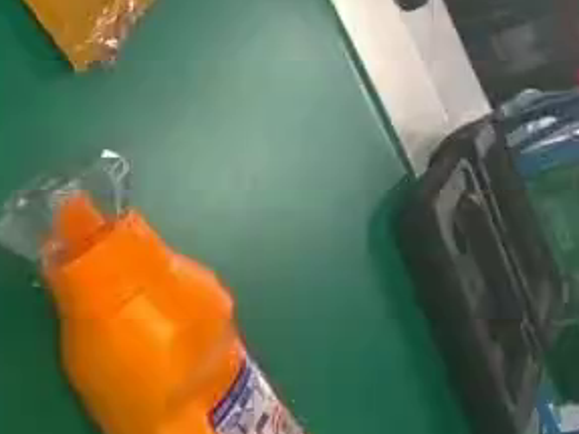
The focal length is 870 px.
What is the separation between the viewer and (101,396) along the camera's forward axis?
1.255 ft

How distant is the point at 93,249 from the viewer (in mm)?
365

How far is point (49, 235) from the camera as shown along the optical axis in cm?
36.6

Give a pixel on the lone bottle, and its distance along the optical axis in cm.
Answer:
[198, 408], 39.2 cm

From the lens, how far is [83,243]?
37.0 centimetres

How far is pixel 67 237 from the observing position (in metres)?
0.37
